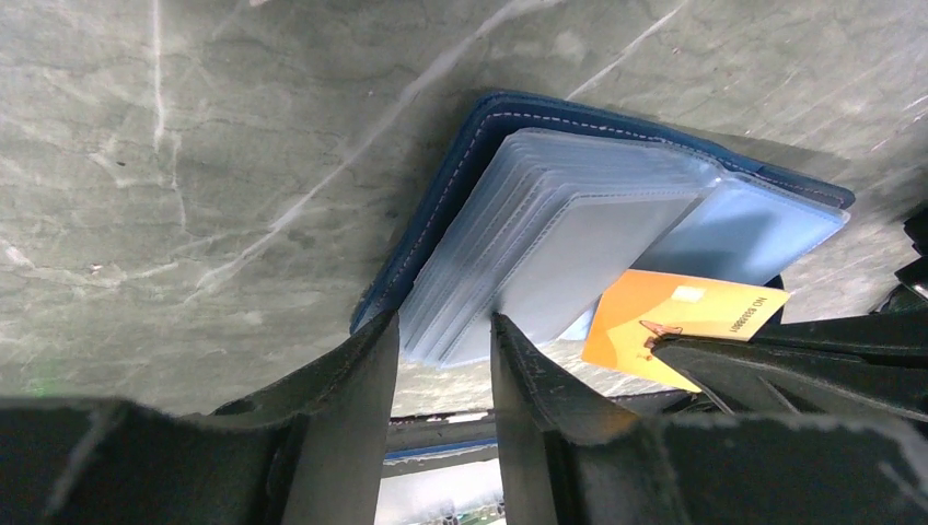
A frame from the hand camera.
The orange-gold card lies roughly 8.0 centimeters from the fingertips.
